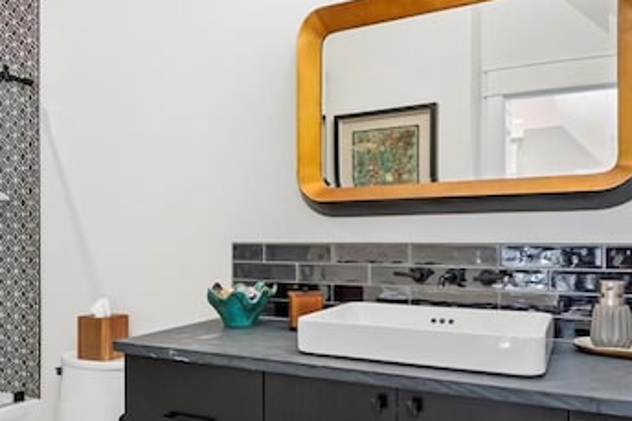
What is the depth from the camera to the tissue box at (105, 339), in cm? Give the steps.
Edges: (76, 335), (129, 335)
Actual size parallel to the image plane ≈ 19.9 cm
Size in pixels = 129 - 76 = 53 px
Focal length ≈ 580 px
Depth = focal length * actual size / size in pixels = 580 * 19.9 / 53 = 217.8 cm
